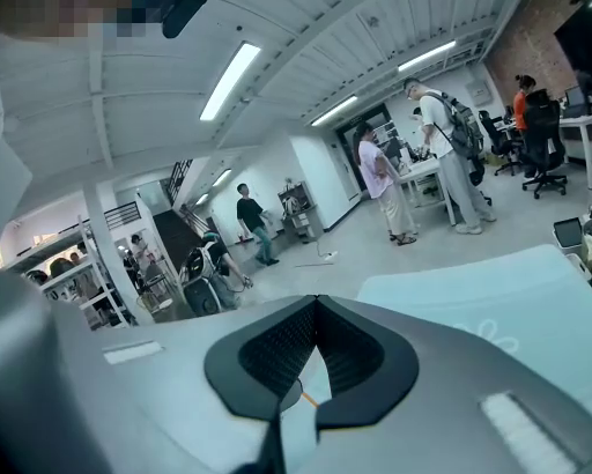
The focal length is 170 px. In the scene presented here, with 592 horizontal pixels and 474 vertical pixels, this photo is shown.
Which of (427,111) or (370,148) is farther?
(370,148)

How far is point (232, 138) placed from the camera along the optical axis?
138.68 inches

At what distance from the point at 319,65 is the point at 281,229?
12.614 feet

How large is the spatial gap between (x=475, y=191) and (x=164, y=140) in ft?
14.723

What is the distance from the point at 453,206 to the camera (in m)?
1.884

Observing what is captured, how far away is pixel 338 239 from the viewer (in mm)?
3126

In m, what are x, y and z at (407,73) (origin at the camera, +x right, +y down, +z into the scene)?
(2.384, -3.582, 2.361)

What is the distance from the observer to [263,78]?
1.848 metres

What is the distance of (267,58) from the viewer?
5.115 feet

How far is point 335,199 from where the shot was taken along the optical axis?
13.987ft

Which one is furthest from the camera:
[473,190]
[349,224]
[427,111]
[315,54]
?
[349,224]

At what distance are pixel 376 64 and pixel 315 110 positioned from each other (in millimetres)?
1739

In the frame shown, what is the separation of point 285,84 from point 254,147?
1.835 metres

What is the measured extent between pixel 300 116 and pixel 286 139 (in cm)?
85.9

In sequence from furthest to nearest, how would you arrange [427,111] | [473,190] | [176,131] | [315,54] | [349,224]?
[349,224]
[176,131]
[315,54]
[473,190]
[427,111]

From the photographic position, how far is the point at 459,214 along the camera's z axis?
1664mm

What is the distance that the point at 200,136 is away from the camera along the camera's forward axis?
2.873 meters

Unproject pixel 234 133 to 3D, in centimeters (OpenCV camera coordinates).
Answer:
(-140.7, -219.9, 335.1)

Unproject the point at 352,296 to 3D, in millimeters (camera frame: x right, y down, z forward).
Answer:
(514, 572, 1572)

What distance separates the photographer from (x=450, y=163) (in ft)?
3.732

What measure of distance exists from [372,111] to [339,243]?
3.970 metres

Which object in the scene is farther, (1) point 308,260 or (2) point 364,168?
(1) point 308,260

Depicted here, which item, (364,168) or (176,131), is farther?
(176,131)
